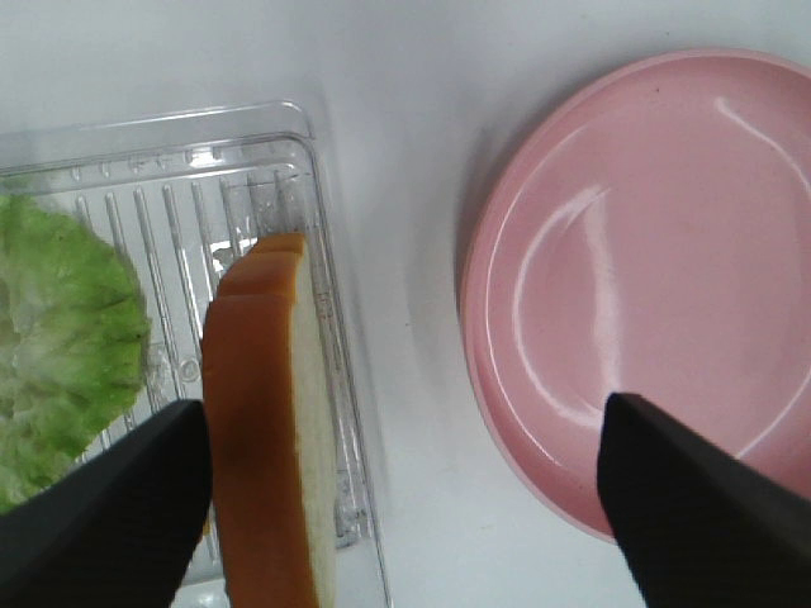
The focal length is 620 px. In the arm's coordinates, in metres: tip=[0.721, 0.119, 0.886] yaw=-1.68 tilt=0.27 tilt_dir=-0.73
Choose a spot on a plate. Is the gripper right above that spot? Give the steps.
Plate: at (640, 253)
Going straight down, the gripper lands at: (340, 299)
Gap right in the picture ~ 0.133 m
Gap up in the picture ~ 0.021 m
Picture right, in the arm's axes = (cos(yaw), sin(yaw)) = (cos(-1.68), sin(-1.68)) = (-0.109, -0.994)
Picture up, in the arm's axes = (-sin(yaw), cos(yaw)) = (0.994, -0.109)
Move = gap right * picture right + gap up * picture up = 0.133 * (-0.109, -0.994) + 0.021 * (0.994, -0.109) = (0.006, -0.134) m
Target = tip + move = (0.721, 0.119) + (0.006, -0.134) = (0.727, -0.015) m
Distance to move = sqrt(0.006**2 + (-0.134)**2) = 0.134 m
Lined up (within 0.02 m)? 0.134 >= 0.02, so no
